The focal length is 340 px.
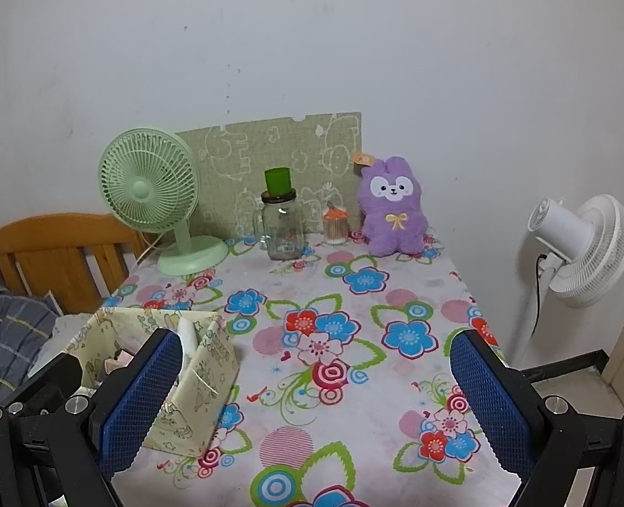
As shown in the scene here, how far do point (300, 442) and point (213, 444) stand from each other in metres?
0.100

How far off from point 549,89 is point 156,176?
0.935m

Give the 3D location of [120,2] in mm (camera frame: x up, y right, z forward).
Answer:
(635, -498, 588)

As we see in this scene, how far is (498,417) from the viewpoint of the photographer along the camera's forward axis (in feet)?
0.247

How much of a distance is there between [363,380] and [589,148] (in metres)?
0.888

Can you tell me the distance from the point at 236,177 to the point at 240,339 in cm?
43.9

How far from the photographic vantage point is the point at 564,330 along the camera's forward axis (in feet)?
3.199

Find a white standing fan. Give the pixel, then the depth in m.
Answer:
(580, 247), 0.606 m

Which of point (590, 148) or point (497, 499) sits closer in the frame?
point (497, 499)

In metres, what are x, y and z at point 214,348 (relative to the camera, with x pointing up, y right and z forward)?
(-0.110, -0.112, 0.372)

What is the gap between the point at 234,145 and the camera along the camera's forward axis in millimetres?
765

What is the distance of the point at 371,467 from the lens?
0.292m

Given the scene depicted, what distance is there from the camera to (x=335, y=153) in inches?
29.97

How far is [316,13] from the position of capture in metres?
0.614

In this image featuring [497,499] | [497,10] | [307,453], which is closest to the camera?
[497,499]

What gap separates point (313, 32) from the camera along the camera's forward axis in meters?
0.636

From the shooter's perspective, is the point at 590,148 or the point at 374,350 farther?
the point at 590,148

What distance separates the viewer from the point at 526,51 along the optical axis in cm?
60.0
